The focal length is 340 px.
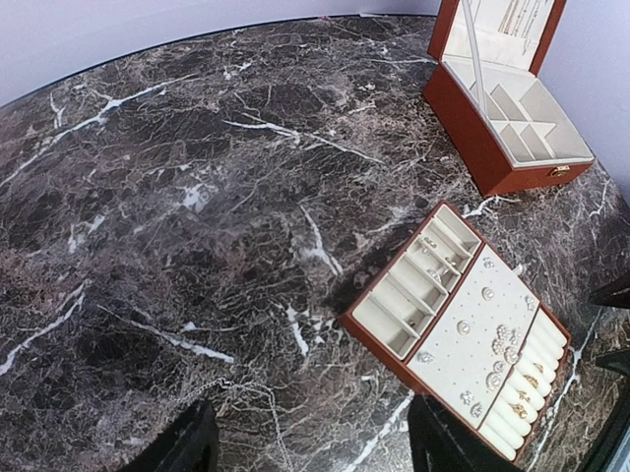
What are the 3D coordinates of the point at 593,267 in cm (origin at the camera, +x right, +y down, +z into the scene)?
(40.3, 4.3, 35.5)

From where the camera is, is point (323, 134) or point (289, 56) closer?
point (323, 134)

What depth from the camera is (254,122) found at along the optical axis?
13.08 inches

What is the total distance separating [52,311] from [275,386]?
0.623 ft

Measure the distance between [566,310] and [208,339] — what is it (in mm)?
391

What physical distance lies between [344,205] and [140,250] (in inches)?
7.24

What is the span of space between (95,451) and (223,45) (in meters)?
0.46

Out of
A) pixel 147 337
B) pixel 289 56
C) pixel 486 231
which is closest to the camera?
pixel 147 337

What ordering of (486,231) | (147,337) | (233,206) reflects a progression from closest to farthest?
(147,337)
(233,206)
(486,231)

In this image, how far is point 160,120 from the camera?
1.025 ft

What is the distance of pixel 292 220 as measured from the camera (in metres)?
0.29

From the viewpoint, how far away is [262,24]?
42.6 centimetres

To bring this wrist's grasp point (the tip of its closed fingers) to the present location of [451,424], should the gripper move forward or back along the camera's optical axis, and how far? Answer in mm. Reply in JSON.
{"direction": "back", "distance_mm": 22}

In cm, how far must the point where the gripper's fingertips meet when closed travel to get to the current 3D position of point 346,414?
16.3

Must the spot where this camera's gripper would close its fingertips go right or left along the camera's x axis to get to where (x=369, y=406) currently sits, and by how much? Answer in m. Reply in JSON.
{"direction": "right", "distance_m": 0.046}

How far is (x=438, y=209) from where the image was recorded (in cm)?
30.2

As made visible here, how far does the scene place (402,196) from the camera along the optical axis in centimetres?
32.9

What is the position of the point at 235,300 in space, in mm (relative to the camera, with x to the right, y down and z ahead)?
(-55, 48, 254)

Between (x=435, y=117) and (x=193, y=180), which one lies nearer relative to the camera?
(x=193, y=180)

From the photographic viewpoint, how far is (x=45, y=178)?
260 millimetres

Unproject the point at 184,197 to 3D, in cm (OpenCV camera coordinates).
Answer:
(-10.7, -3.5, 28.2)

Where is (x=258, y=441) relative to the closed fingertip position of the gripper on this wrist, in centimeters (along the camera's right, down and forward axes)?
(-3.7, 9.2, 11.9)

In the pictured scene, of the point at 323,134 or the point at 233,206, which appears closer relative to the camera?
the point at 233,206

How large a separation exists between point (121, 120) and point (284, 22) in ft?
0.96

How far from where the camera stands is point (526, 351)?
25.7 cm

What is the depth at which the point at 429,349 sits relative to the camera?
242 millimetres

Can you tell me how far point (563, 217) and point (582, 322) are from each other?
0.491 feet
